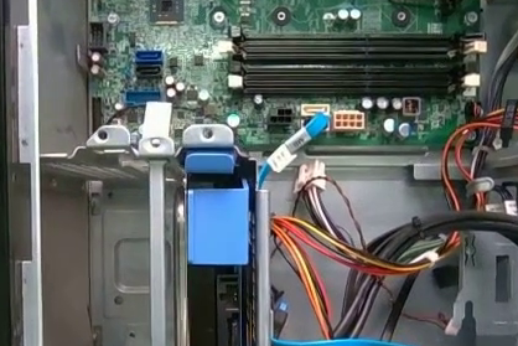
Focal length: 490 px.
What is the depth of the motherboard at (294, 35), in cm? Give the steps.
True size ≈ 22.8 cm
Edges: (88, 35), (467, 35)
Size in the image = 467 − 88 = 379 px
Distance = focal length × true size / size in the image = 490 × 22.8 / 379 = 29.5 cm
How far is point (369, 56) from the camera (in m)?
0.299
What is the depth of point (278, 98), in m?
0.304
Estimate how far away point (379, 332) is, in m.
0.322
